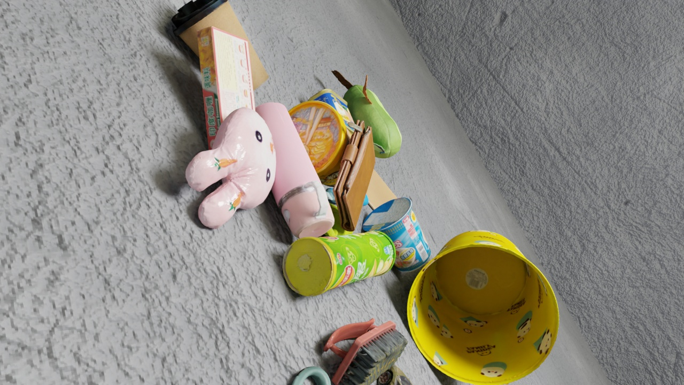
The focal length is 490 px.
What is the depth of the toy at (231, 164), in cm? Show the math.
Opposite edges: (228, 114), (228, 220)
True size across the line of sight ≈ 12.2 cm
Apparent size = 220 - 114 = 106 px
Distance = focal length · true size / apparent size = 490 · 12.2 / 106 = 56.4 cm
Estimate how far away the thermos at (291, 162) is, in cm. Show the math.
Opposite edges: (258, 106), (320, 236)
True size across the line of sight ≈ 19.5 cm
Apparent size = √((320 - 258)² + (236 - 106)²) = 144 px
Distance = focal length · true size / apparent size = 490 · 19.5 / 144 = 66.4 cm
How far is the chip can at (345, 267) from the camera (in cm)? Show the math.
Opposite edges: (281, 266), (396, 256)
True size across the line of sight ≈ 15.9 cm
Apparent size = √((396 - 281)² + (266 - 256)²) = 115 px
Distance = focal length · true size / apparent size = 490 · 15.9 / 115 = 67.7 cm
